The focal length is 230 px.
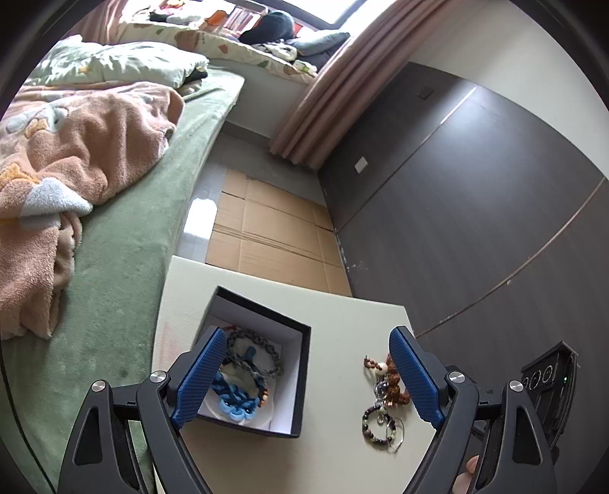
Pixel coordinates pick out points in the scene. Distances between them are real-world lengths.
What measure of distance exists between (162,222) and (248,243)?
0.682 metres

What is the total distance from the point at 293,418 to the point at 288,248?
92.1cm

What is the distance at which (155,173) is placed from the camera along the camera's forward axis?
30.1 cm

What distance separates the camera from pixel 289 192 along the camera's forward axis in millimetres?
1371

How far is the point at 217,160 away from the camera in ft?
3.843

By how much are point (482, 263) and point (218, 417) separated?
797 millimetres

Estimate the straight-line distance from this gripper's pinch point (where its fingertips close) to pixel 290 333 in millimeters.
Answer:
115

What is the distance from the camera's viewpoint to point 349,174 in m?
1.370

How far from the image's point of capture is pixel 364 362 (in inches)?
12.39

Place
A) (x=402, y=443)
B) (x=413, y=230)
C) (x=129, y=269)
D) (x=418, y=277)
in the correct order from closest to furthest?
(x=129, y=269) → (x=402, y=443) → (x=418, y=277) → (x=413, y=230)

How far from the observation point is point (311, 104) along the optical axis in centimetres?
120.4

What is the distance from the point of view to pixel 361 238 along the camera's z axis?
1.155 meters

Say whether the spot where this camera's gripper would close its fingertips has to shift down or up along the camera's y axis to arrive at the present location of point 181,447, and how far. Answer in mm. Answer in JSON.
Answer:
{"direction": "down", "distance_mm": 17}

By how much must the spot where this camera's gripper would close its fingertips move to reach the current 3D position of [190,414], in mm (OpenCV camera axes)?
(-43, 21, -64)

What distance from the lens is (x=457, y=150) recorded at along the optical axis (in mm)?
742

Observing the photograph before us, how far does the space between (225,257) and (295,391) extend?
729 mm

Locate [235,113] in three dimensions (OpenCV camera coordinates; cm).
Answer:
(-48.5, -103.0, 129.7)

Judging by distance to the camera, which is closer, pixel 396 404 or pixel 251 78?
pixel 396 404

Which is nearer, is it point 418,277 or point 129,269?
point 129,269

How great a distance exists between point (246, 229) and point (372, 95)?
1187mm

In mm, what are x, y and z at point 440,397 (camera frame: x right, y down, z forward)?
(47, 47, 63)

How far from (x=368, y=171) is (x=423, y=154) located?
372 millimetres

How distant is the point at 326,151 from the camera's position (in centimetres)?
152.7

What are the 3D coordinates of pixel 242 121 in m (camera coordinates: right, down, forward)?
(-0.442, -0.997, 1.363)

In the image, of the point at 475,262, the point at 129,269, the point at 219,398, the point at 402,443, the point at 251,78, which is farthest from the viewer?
the point at 251,78

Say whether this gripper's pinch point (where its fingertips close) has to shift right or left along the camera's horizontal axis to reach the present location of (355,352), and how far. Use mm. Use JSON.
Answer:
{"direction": "right", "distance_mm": 73}

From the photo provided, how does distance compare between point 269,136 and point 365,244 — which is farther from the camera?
point 269,136
